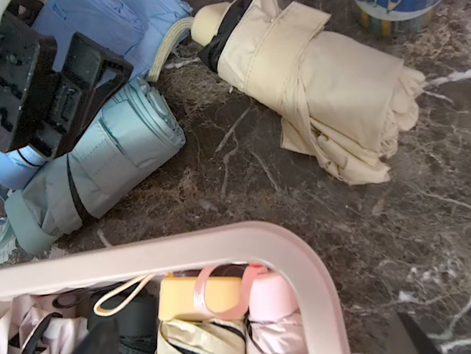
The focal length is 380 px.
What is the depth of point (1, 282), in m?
0.17
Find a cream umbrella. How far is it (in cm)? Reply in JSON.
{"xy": [317, 78], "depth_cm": 24.5}
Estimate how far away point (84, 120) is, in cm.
22.3
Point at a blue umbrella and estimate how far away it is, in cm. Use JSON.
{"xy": [98, 9], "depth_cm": 27.3}
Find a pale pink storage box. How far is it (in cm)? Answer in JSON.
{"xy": [57, 268], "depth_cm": 16.6}
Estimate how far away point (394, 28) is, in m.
0.28
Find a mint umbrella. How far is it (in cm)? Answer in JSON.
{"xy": [102, 156], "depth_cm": 29.4}
